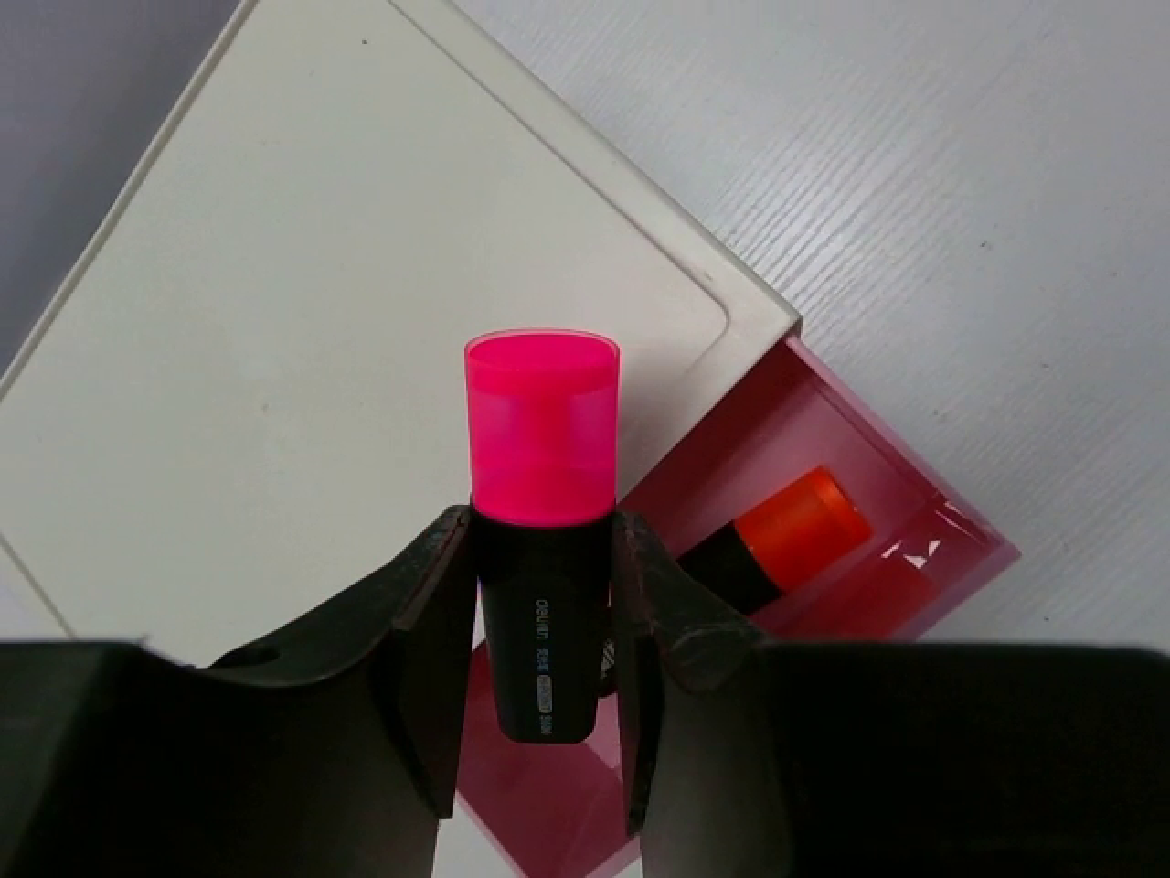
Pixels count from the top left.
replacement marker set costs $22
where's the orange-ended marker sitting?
It's inside the open pink drawer.
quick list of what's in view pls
gripper jaws, two markers, pink drawer, off-white box, light tabletop
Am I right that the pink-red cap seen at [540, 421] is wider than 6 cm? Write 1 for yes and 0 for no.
0
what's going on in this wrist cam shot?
A black gripper is holding a black highlighter with a pink cap above an open pink drawer in an off-white box.
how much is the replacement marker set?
$22
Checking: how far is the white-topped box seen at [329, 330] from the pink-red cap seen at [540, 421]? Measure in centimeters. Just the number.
9.4
